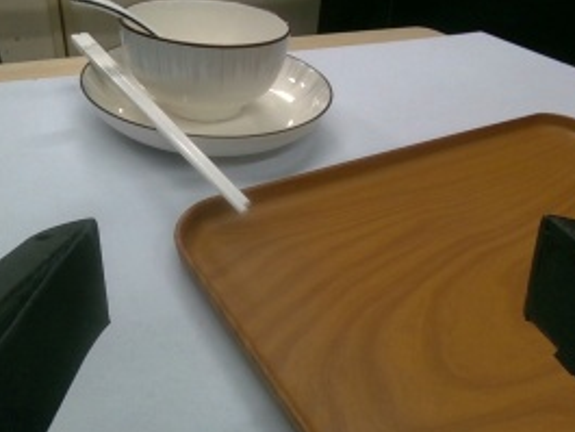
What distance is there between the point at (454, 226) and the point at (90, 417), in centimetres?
They're about 21.4 centimetres apart.
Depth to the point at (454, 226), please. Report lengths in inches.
I'd estimate 11.1 inches.
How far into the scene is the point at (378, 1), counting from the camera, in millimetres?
About 1492 millimetres.
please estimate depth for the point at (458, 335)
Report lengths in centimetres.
Depth: 21.5 centimetres.
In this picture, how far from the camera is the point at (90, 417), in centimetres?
The camera is 16.5 centimetres from the point at (90, 417).
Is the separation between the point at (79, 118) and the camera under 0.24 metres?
no
